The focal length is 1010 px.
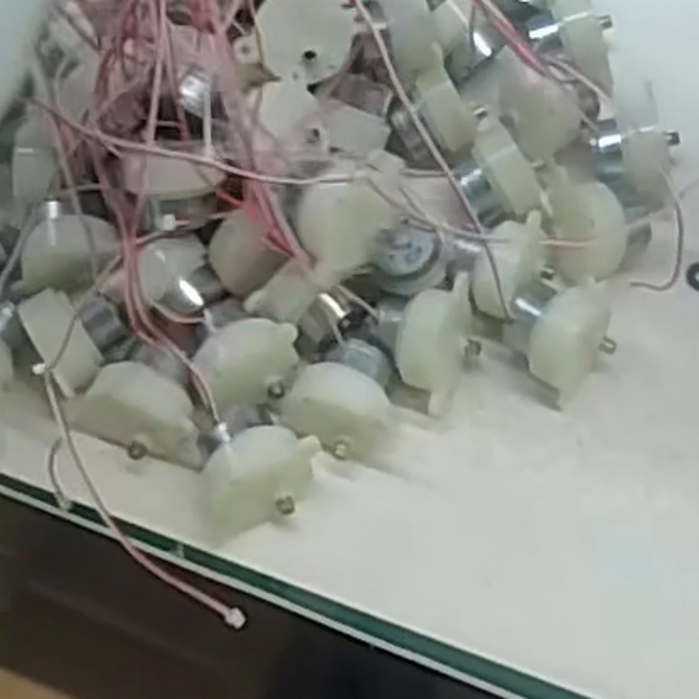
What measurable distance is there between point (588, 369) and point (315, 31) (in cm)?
14.5

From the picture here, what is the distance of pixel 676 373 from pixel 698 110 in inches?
4.03

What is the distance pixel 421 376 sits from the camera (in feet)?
1.058

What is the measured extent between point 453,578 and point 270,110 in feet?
0.516

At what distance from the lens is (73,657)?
1.827 feet

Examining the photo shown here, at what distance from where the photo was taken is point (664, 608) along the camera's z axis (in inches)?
12.58

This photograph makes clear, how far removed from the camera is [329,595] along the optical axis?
327 mm

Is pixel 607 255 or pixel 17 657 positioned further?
pixel 17 657

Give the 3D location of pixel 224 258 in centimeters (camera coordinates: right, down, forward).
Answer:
(-4.1, -3.1, 33.5)

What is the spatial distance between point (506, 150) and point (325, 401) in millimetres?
103

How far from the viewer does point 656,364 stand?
341 mm

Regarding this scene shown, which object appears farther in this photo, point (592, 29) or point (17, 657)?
point (17, 657)

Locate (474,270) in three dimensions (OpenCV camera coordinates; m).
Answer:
(0.041, -0.026, 0.331)

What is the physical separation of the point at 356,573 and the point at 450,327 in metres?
0.081

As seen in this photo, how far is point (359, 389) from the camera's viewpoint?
318 millimetres

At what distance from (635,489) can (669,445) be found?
0.019 m

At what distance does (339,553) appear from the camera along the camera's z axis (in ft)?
1.085

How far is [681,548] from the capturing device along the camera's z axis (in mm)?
324

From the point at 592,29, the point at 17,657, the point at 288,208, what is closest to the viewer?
the point at 288,208

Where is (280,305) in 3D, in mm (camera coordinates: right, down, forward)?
(-22, -15, 329)

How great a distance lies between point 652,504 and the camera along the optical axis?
32.8 cm

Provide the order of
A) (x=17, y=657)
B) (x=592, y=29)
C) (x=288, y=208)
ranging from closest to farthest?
(x=288, y=208)
(x=592, y=29)
(x=17, y=657)
